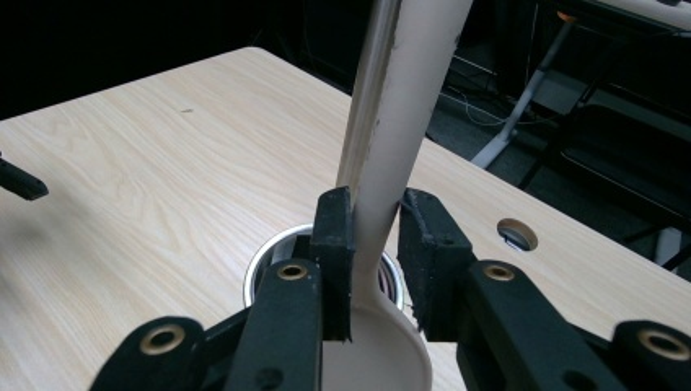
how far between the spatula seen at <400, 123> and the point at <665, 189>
45.8 in

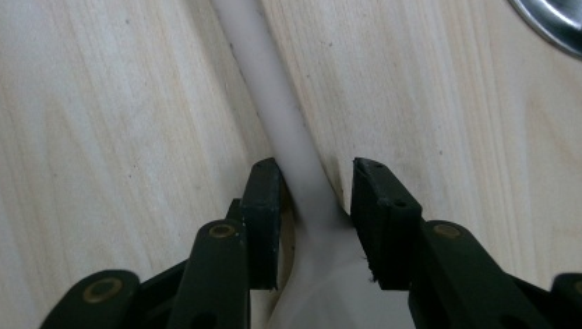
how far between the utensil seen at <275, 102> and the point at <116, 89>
2.2 in

